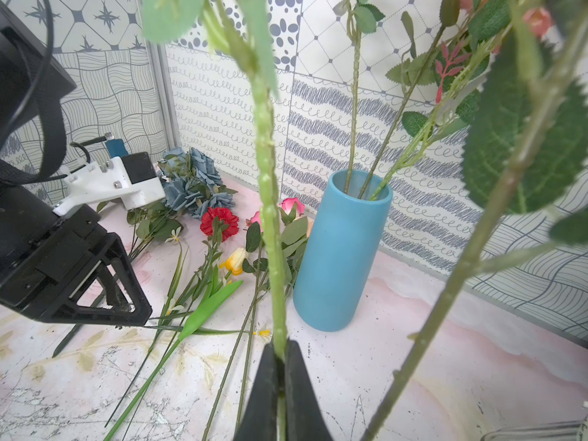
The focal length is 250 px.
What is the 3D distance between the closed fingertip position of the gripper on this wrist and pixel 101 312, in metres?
0.159

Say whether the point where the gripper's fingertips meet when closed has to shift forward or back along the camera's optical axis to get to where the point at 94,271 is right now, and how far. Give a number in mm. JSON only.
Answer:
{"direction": "forward", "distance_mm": 74}

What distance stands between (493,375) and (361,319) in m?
0.184

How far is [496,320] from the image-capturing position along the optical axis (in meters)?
0.440

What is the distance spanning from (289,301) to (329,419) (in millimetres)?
153

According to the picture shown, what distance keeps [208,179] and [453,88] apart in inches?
15.71

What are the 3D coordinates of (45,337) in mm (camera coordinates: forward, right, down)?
(310, -335, 148)

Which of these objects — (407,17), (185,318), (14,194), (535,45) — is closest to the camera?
(535,45)

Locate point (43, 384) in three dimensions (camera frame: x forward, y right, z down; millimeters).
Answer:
(275, -298, 183)

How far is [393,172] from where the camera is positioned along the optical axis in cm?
28.0

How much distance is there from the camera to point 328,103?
0.473 metres

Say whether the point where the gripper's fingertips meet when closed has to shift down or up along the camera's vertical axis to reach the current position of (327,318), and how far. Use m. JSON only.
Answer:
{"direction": "down", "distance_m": 0.079}

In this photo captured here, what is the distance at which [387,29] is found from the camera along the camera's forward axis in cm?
38.0

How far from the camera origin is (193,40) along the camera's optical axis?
54.9 cm

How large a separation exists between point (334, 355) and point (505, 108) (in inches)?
13.70

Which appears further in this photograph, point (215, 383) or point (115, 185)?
point (215, 383)

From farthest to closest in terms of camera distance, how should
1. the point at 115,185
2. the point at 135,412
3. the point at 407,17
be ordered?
the point at 407,17 → the point at 135,412 → the point at 115,185

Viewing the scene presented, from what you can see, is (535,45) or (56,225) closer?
(535,45)

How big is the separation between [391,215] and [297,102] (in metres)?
0.286

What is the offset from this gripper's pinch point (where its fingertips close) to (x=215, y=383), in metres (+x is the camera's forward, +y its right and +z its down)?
(0.211, -0.093, 0.142)

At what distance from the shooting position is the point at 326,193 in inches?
10.91

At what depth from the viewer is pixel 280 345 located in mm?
86

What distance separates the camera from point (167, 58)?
611mm

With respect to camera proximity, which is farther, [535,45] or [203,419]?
[203,419]

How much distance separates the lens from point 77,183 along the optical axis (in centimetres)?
18.2

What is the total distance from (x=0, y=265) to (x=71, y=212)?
45 millimetres

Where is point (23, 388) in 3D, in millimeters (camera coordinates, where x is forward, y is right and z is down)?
(269, -317, 184)
